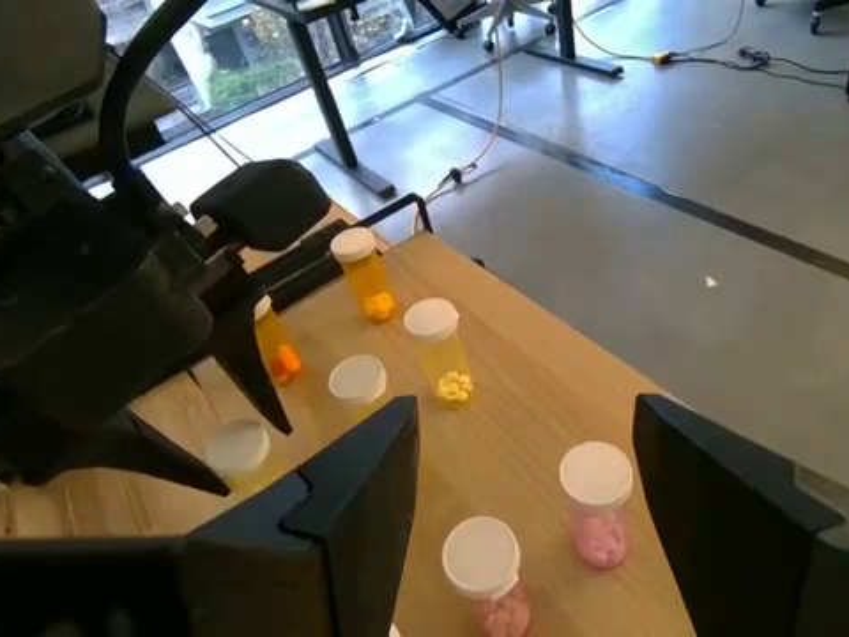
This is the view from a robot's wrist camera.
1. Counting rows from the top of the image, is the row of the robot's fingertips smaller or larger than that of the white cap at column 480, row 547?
Smaller
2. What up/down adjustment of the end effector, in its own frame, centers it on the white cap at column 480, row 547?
Down by 8.7 cm
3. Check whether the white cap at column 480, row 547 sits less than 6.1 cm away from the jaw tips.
No
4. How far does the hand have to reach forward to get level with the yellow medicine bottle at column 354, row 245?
24.4 cm
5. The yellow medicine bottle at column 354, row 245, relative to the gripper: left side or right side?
Left
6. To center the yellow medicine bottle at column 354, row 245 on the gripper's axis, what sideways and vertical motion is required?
Left by 8.8 cm, down by 2.4 cm
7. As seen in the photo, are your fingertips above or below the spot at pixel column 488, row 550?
Above
